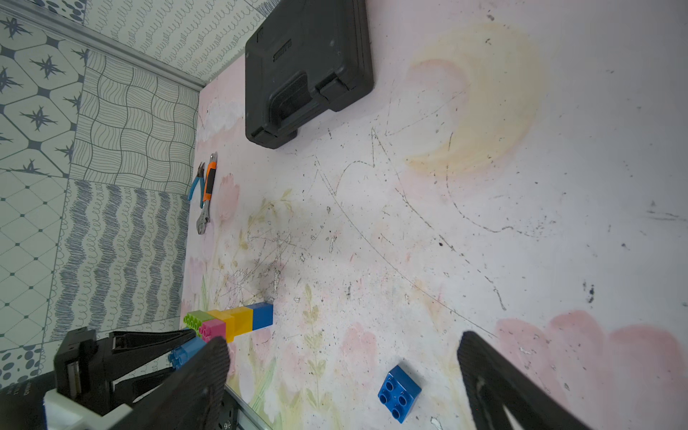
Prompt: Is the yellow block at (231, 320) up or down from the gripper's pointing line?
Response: The gripper should go down.

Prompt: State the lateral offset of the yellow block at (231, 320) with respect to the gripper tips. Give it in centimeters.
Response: 16.2 centimeters to the left, roughly.

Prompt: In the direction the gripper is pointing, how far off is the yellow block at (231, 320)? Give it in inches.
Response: 7.2 inches forward.

